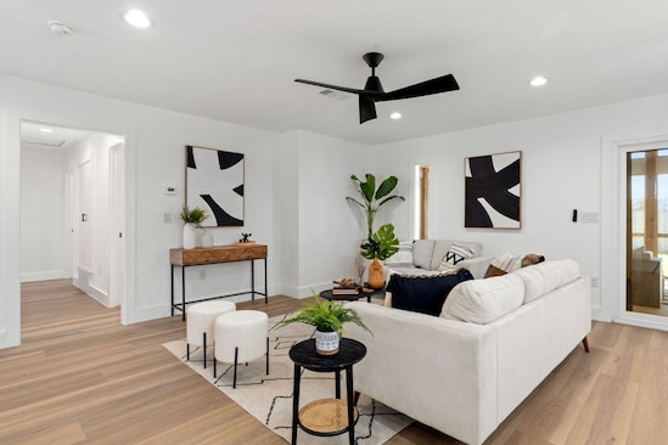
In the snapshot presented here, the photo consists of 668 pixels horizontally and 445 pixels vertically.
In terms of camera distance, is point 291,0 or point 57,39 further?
point 57,39

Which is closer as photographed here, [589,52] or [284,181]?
[589,52]

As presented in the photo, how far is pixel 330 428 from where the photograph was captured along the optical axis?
73.3 inches

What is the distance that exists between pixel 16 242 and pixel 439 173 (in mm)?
5198

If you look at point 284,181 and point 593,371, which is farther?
point 284,181

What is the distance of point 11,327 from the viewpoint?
364 cm

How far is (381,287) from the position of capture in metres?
3.73

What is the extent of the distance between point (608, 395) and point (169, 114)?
516cm

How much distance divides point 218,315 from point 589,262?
165 inches

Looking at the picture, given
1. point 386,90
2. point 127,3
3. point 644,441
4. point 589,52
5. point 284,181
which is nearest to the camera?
point 644,441

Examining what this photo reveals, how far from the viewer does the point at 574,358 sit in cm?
309

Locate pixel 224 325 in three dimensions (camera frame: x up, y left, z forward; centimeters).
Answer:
(-76, 81, 276)

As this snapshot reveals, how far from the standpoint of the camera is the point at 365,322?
2.14 meters

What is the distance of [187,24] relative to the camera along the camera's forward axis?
8.40 feet

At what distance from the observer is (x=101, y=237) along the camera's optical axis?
5615 mm

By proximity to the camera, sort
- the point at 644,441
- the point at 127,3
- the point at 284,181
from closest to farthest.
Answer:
the point at 644,441
the point at 127,3
the point at 284,181

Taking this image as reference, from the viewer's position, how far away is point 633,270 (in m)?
4.06

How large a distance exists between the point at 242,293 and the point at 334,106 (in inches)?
114

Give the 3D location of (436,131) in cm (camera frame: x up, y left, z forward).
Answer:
(138, -157, 555)

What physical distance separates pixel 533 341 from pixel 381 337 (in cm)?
95

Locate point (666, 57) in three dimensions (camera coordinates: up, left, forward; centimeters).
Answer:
(134, -271, 286)

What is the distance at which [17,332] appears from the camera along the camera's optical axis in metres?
3.68

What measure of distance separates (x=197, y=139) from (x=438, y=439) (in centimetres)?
438
